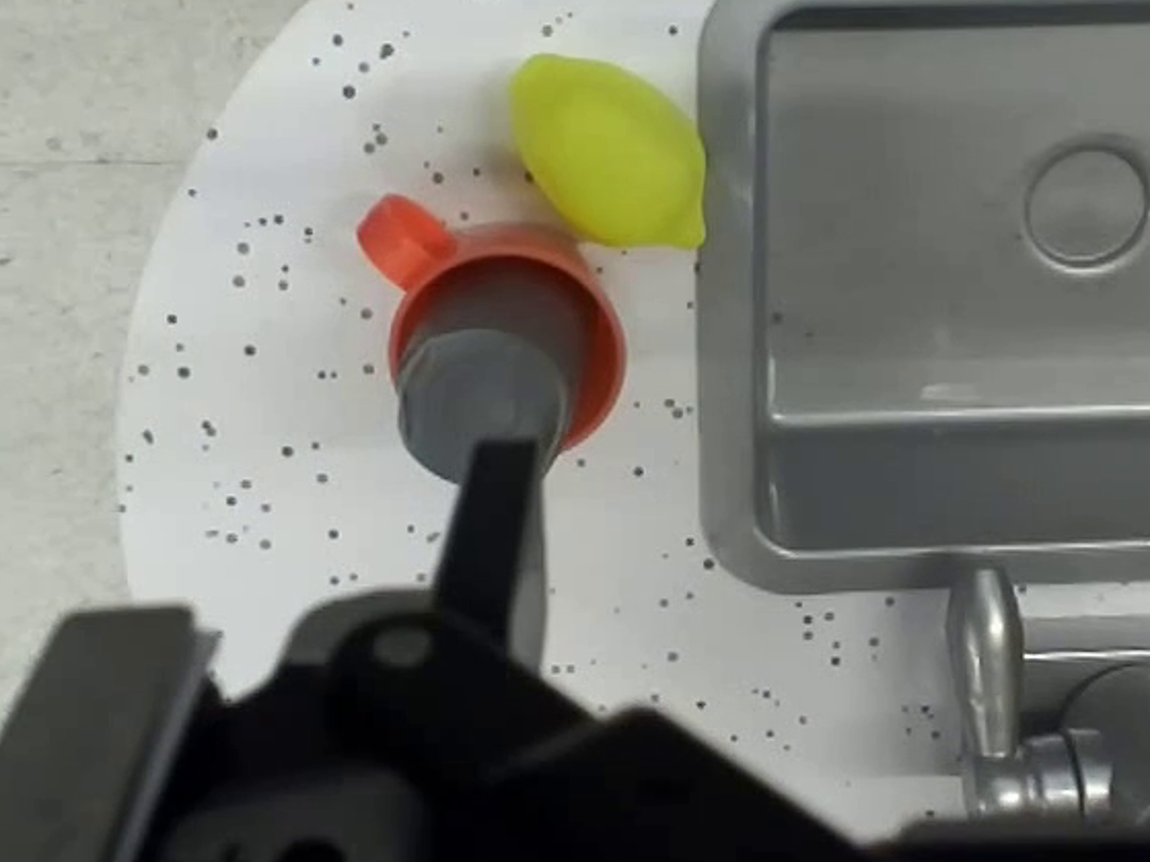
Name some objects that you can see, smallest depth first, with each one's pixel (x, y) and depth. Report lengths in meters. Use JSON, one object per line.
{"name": "yellow lemon", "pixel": [607, 149], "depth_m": 0.358}
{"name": "red mug", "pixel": [424, 258], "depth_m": 0.365}

